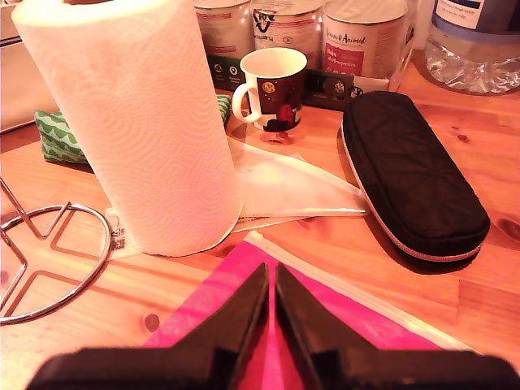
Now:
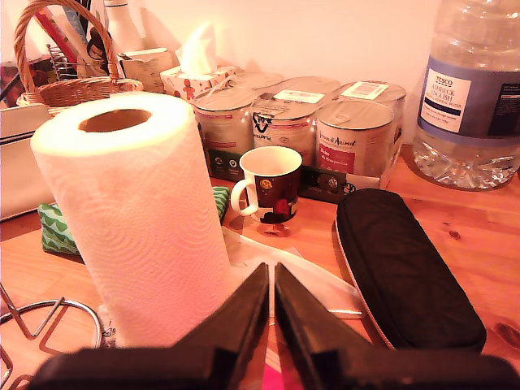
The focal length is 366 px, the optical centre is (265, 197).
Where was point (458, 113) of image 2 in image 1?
[477, 5]
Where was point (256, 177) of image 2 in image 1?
[258, 79]
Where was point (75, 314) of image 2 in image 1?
[83, 217]
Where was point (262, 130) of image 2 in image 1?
[263, 29]
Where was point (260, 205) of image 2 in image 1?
[263, 112]
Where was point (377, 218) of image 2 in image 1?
[385, 119]
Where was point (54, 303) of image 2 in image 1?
[61, 207]
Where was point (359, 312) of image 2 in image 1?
[363, 210]
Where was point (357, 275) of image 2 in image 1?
[362, 175]
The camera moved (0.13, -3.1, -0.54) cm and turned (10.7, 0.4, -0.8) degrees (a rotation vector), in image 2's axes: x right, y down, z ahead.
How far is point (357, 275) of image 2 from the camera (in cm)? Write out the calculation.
In image 1: (362, 175)
Lens distortion: small
Without the rotation = (362, 175) rotated by (-10.7, -0.4, 0.8) degrees = (360, 245)
Disparity in y = 245 - 275 = -30 px
Pixels from centre = 245 - 197 = 48 px
Depth = (focal length * move down - pixels from centre * move ahead) / disparity = (366 * (-3.1) - 48 * (-0.54)) / (-30) = (-1134.6 - (-25.92)) / (-30) = -1108.68 / (-30) = 37.0 cm
